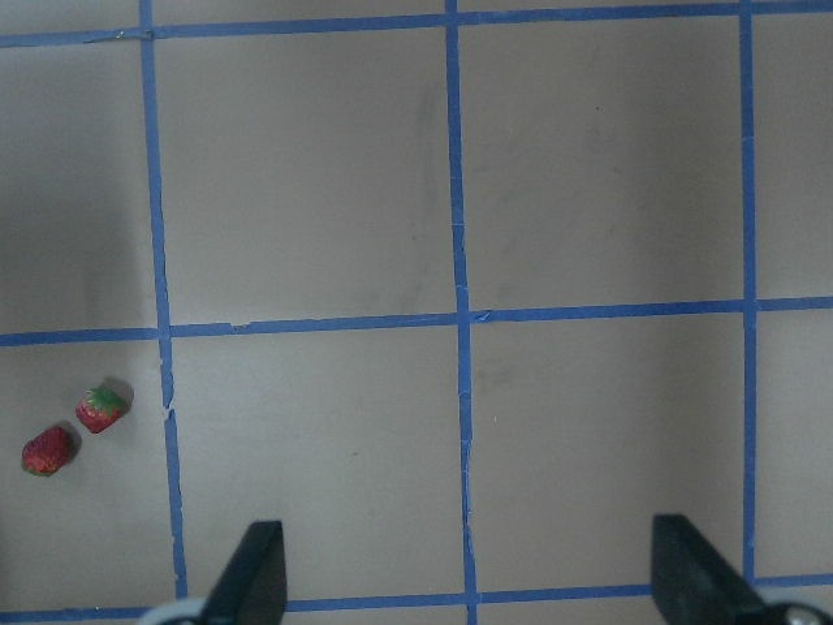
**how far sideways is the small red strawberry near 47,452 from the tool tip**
12.0 in left.

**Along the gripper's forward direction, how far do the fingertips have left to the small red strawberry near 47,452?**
11.8 in.

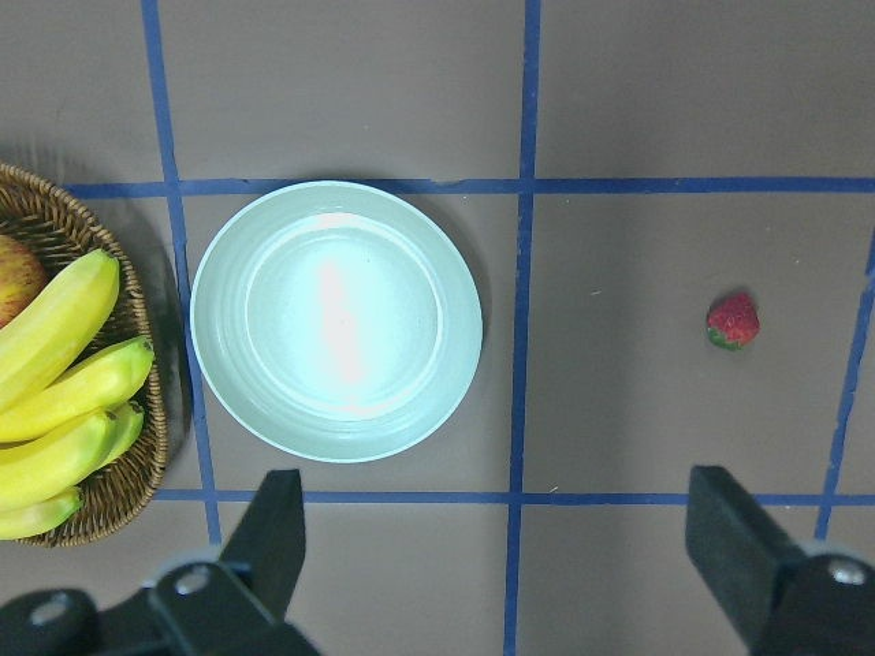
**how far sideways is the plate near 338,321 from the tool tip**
3.7 in left.

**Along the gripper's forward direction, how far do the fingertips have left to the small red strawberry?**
10.6 in.

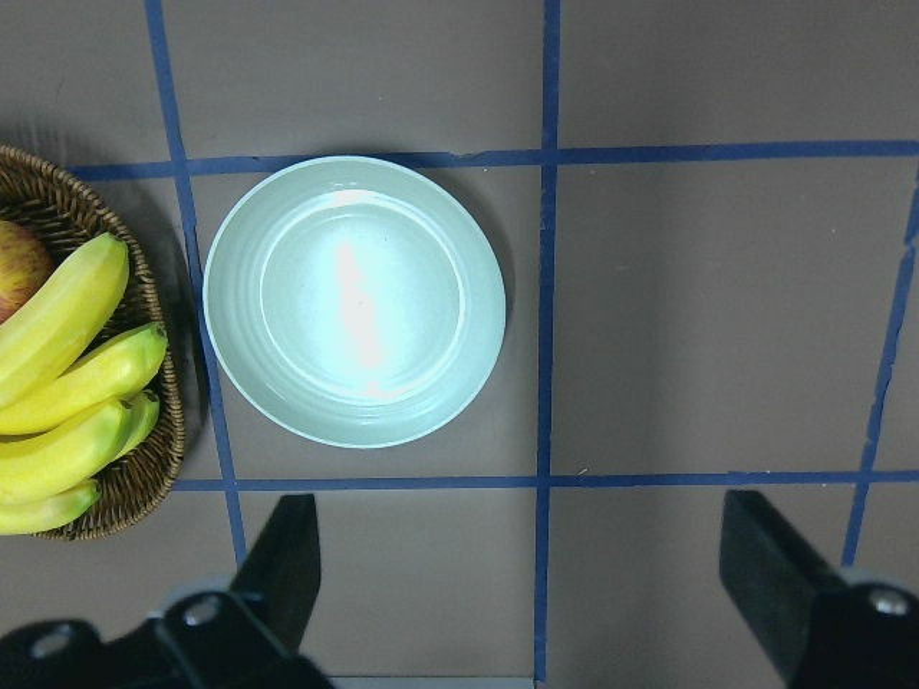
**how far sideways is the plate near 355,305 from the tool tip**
3.8 in left.

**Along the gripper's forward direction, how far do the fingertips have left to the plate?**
11.8 in.

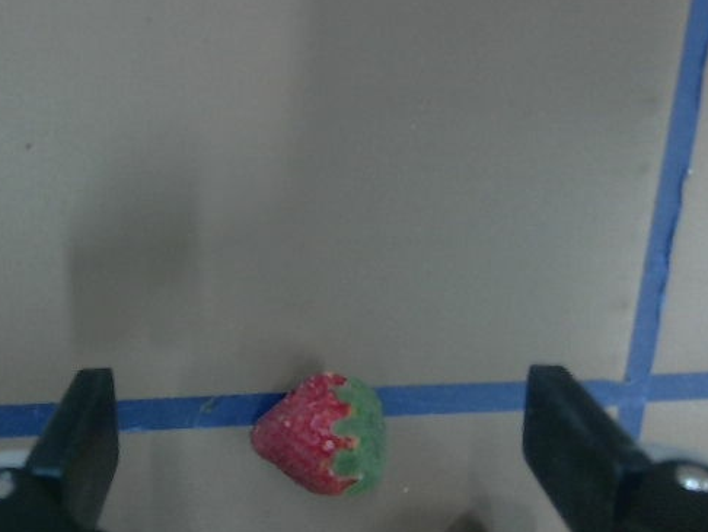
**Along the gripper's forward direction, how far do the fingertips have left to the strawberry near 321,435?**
0.4 in.

